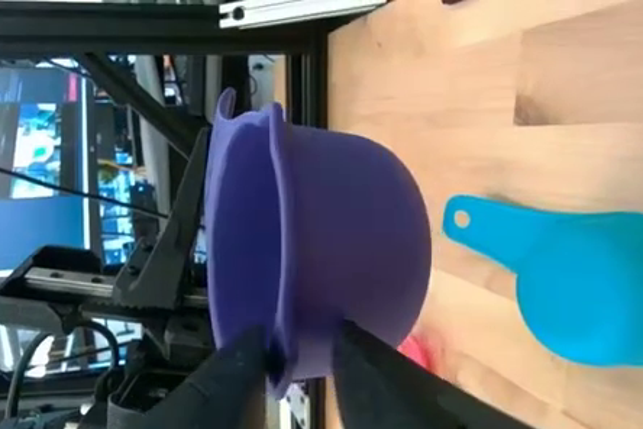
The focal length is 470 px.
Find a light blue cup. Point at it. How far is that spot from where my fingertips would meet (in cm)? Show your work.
Where the fingertips would meet: pixel (305, 347), depth ≈ 11.0 cm
Light blue cup: pixel (620, 310), depth ≈ 17.1 cm
Ahead = object depth - fingertip depth = 17.1 - 11.0 = 6.1 cm
Right of the fingertips ≈ 12.2 cm
Down from the fingertips ≈ -0.2 cm
Total distance = sqrt(ahead^2 + right^2 + down^2) = sqrt(6.1^2 + 12.2^2 + (-0.2)^2) = 13.6 cm
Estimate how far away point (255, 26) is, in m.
0.43
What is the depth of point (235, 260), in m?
0.17
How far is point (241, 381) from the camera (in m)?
0.07
